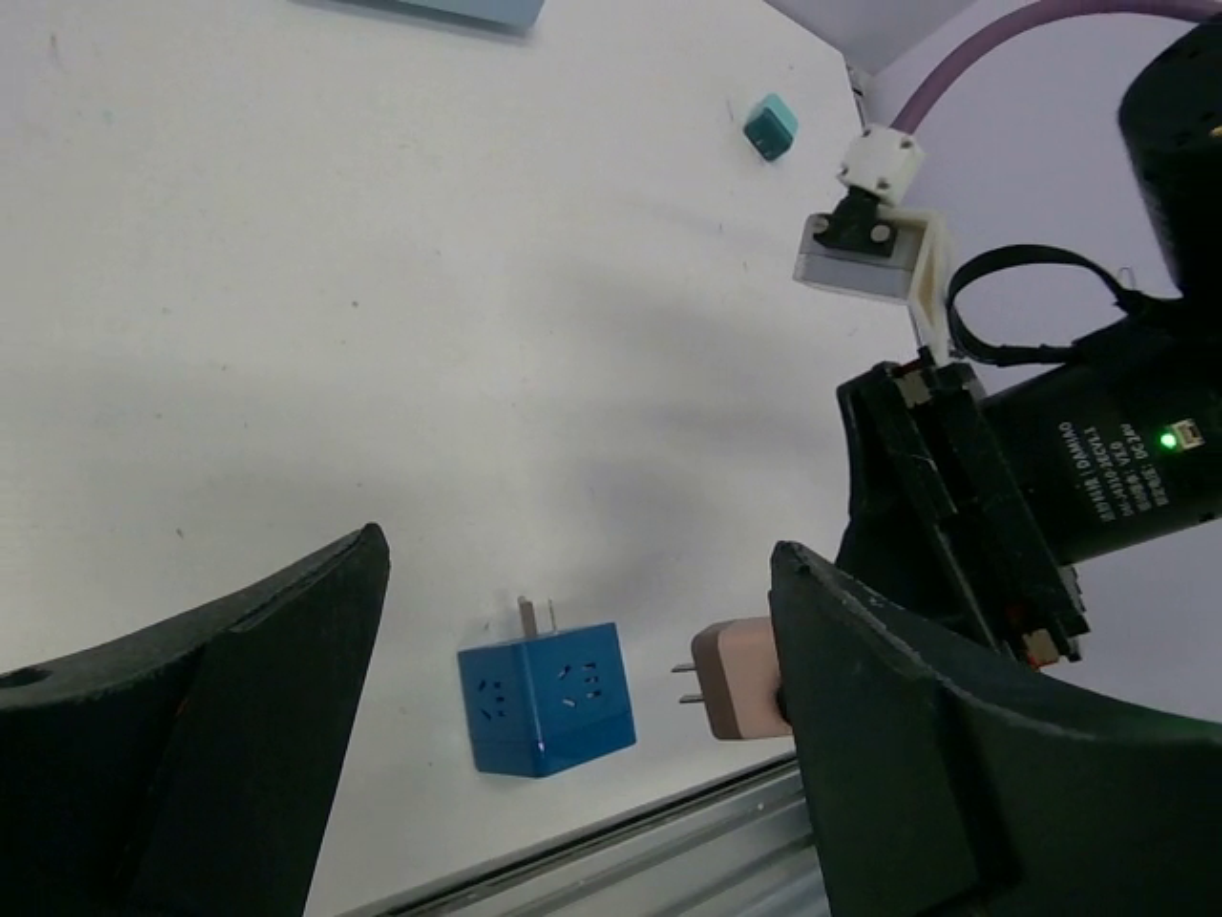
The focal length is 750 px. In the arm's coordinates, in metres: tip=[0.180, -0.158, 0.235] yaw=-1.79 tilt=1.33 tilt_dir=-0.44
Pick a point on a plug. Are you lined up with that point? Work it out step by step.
Plug: pixel (736, 663)
Going straight down, the gripper lands at: (245, 649)
Error right in the picture ≈ 0.126 m
Error up in the picture ≈ -0.008 m
Picture right, in the arm's axes = (cos(yaw), sin(yaw)) = (cos(-1.79), sin(-1.79)) = (-0.217, -0.976)
Picture up, in the arm's axes = (-sin(yaw), cos(yaw)) = (0.976, -0.217)
Move = error right · picture right + error up · picture up = 0.126 · (-0.217, -0.976) + (-0.008) · (0.976, -0.217) = (-0.035, -0.121) m
New position = tip + move = (0.180, -0.158) + (-0.035, -0.121) = (0.145, -0.279) m
Distance to move = √((-0.035)² + (-0.121)²) = 0.126 m
Lined up (within 0.02 m)? 0.126 ≥ 0.02, so no
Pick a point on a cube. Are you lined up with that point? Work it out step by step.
Cube: pixel (548, 705)
Going straight down, the gripper lands at: (245, 649)
Error right in the picture ≈ 0.113 m
Error up in the picture ≈ -0.020 m
Picture right, in the arm's axes = (cos(yaw), sin(yaw)) = (cos(-1.79), sin(-1.79)) = (-0.217, -0.976)
Picture up, in the arm's axes = (-sin(yaw), cos(yaw)) = (0.976, -0.217)
Move = error right · picture right + error up · picture up = 0.113 · (-0.217, -0.976) + (-0.020) · (0.976, -0.217) = (-0.044, -0.106) m
New position = tip + move = (0.180, -0.158) + (-0.044, -0.106) = (0.136, -0.264) m
Distance to move = √((-0.044)² + (-0.106)²) = 0.115 m
Lined up (within 0.02 m)? 0.115 ≥ 0.02, so no
